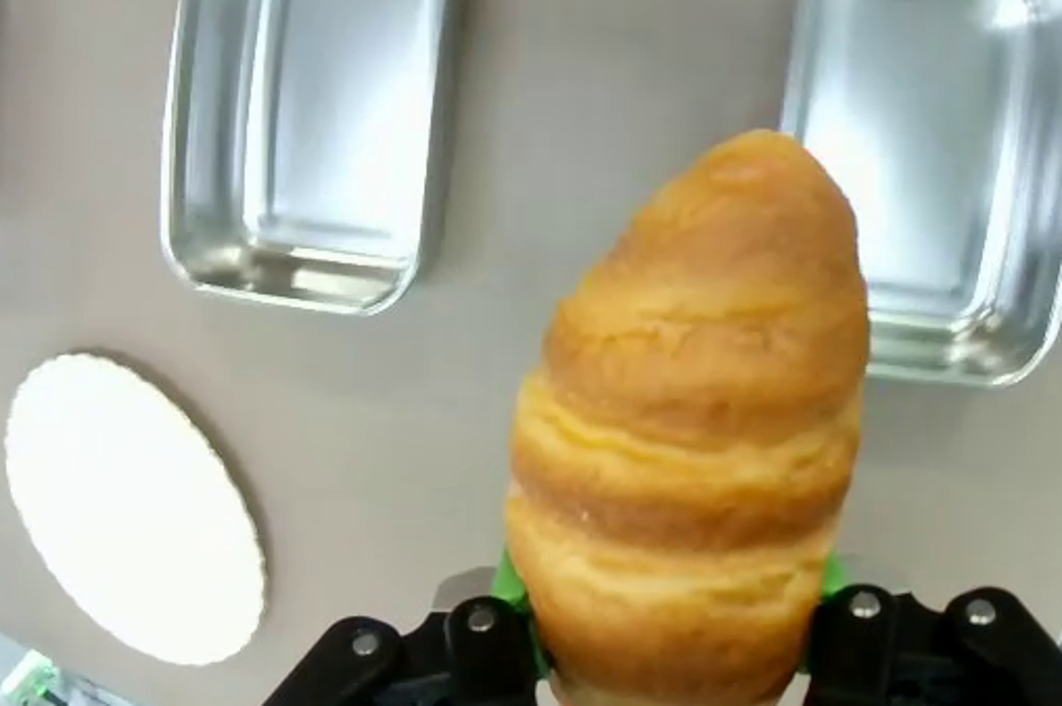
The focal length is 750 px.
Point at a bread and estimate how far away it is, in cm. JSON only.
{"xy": [688, 414], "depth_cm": 10.1}
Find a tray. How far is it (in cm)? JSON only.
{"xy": [306, 63], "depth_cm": 32.8}
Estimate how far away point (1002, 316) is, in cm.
31.7
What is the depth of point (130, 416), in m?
0.374
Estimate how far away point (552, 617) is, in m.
0.111
